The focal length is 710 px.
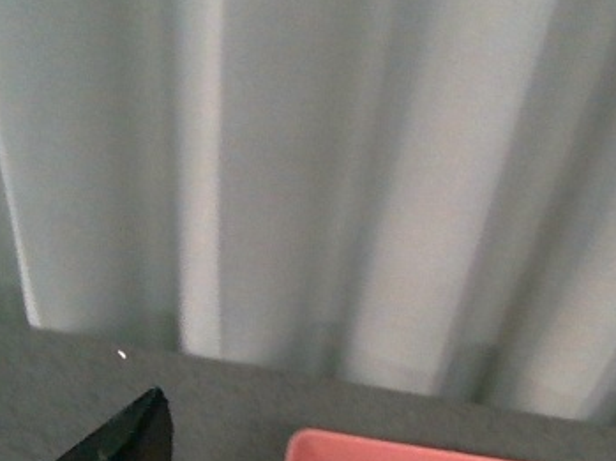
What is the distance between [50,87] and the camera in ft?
1.662

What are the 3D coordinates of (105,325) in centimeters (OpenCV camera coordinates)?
(-17.3, 8.3, 62.7)

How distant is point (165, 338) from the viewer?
2.140 ft

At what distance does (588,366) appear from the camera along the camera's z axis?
0.580 m

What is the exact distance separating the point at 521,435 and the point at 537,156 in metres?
0.260

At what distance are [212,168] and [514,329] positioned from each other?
0.288 metres

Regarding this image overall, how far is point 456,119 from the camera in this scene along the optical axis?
1.580ft

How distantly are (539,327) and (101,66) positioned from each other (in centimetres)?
40.4

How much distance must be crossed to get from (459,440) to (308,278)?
0.195m

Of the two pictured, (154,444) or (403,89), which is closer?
(154,444)

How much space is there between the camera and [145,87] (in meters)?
0.521

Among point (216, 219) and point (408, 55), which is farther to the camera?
point (216, 219)

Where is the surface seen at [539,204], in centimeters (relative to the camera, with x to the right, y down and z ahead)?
(17.7, -2.0, 52.4)

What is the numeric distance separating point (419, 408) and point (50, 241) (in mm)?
340

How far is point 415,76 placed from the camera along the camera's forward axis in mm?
476

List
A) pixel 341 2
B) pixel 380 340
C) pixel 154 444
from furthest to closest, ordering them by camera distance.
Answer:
pixel 380 340, pixel 341 2, pixel 154 444

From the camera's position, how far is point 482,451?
23.02 inches

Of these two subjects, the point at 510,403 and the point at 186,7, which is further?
the point at 510,403

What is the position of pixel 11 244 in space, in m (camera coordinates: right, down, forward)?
(-0.247, 0.012, 0.622)

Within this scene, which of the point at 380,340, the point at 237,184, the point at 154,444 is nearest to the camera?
the point at 154,444

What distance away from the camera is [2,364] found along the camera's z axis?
2.075ft

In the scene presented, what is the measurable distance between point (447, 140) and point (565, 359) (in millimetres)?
239

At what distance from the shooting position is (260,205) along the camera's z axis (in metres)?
0.536
